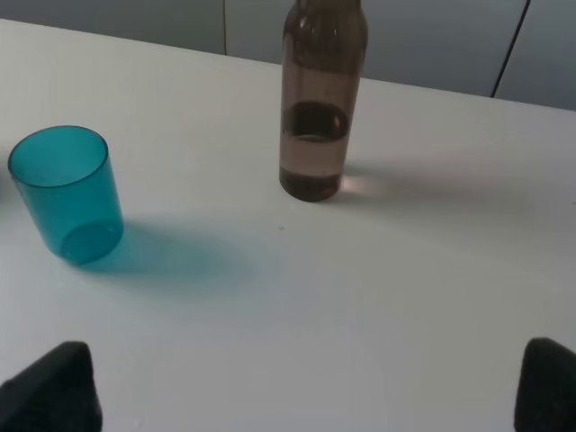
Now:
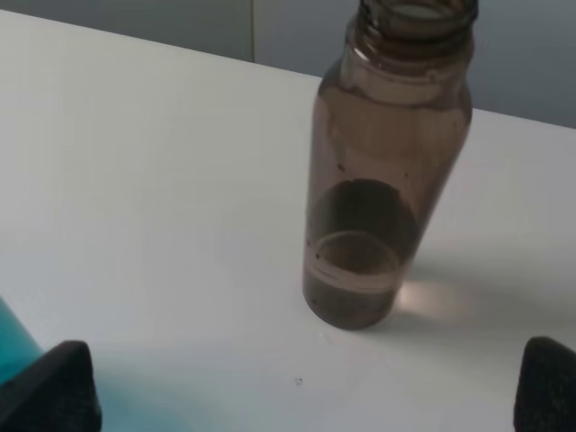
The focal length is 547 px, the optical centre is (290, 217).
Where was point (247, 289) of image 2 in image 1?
[242, 183]
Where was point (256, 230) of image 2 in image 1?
[244, 152]
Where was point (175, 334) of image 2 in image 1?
[195, 207]
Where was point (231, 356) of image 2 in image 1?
[235, 217]
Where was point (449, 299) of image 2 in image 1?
[377, 185]
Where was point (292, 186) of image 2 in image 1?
[267, 128]
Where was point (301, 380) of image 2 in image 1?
[282, 228]
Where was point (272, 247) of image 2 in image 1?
[256, 161]
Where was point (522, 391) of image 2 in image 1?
on the gripper
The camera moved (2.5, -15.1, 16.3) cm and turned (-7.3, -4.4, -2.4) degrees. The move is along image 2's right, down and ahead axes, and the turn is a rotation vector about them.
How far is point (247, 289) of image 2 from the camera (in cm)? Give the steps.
Match in image 1: (242, 183)
Lens distortion: small
With the camera's turn undone = (242, 183) rotated by (7.3, 4.4, 2.4) degrees = (287, 111)
Shift in y = 111 - 289 = -178 px
Pixels from centre = 111 - 217 = -106 px
Depth = (focal length × move down - pixels from centre × move ahead) / shift = (547 × (-15.1) - (-106) × 16.3) / (-178) = (-8259.7 - (-1727.8)) / (-178) = -6531.9 / (-178) = 36.7 cm
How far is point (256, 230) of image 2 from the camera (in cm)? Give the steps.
Match in image 1: (244, 152)
Lens distortion: small
With the camera's turn undone = (244, 152) rotated by (7.3, 4.4, 2.4) degrees = (290, 79)
Shift in y = 79 - 230 = -151 px
Pixels from centre = 79 - 217 = -138 px
Depth = (focal length × move down - pixels from centre × move ahead) / shift = (547 × (-15.1) - (-138) × 16.3) / (-151) = (-8259.7 - (-2249.4)) / (-151) = -6010.3 / (-151) = 39.8 cm
